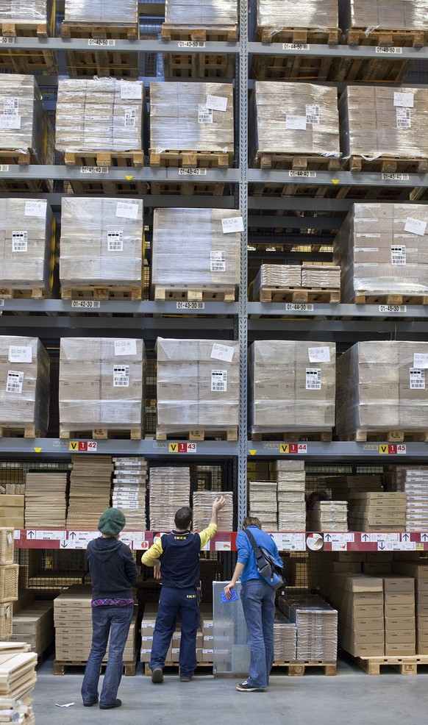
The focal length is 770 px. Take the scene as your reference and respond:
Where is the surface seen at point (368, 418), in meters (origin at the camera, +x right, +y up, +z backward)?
(1.63, -0.59, -8.13)

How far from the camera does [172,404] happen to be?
8.08 meters

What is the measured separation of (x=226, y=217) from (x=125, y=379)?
210 centimetres

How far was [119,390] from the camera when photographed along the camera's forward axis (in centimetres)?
806

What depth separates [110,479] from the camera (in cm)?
832

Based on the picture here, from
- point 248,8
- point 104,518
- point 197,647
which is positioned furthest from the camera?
point 248,8

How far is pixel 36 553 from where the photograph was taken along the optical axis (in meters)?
10.0

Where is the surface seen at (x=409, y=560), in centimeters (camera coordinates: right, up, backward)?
(239, -242, -941)

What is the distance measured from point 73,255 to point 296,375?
8.87ft

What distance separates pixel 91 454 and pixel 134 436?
3.13 feet

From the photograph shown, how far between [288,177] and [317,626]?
4907 mm

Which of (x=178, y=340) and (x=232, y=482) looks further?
(x=232, y=482)

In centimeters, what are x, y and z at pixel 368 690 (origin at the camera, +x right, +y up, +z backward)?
(148, -315, -739)

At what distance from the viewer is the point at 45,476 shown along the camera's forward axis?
8.20 m

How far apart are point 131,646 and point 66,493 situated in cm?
179

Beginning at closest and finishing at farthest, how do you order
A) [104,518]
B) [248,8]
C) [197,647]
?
1. [104,518]
2. [197,647]
3. [248,8]

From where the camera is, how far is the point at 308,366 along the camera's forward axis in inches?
322

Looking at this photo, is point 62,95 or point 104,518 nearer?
point 104,518

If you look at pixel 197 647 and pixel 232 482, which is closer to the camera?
pixel 197 647

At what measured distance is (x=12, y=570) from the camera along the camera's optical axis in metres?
6.80

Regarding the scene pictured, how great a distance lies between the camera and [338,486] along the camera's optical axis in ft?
31.4

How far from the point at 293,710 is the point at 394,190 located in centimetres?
604

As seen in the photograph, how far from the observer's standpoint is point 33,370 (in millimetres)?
8062
